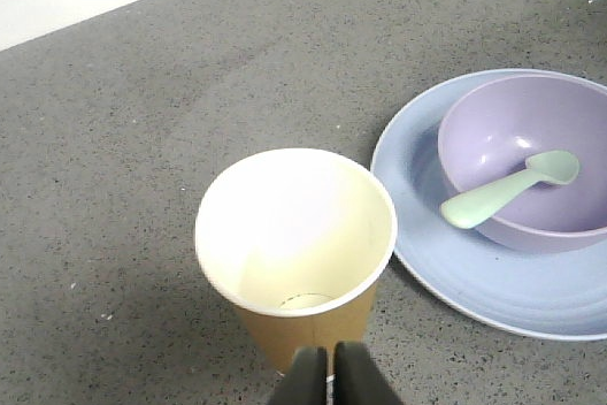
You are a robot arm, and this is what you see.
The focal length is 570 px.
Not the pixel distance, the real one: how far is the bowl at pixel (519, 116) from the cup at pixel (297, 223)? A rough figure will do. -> Around 0.21 m, point to point.
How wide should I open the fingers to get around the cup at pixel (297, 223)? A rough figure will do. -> It measures about 0.09 m.
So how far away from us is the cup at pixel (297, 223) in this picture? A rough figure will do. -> Depth: 0.30 m.
